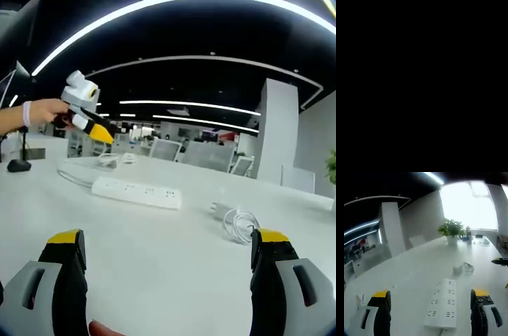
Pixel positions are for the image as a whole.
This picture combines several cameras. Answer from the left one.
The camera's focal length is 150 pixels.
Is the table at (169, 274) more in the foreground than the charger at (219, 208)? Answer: Yes
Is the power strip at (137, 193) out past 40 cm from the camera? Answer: No
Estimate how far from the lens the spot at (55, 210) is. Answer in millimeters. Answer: Around 202 mm
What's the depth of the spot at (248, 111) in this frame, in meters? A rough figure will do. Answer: Around 3.81 m
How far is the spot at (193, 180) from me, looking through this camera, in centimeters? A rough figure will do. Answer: Around 63 cm
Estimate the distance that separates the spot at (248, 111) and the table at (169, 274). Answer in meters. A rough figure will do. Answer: Around 4.78 m
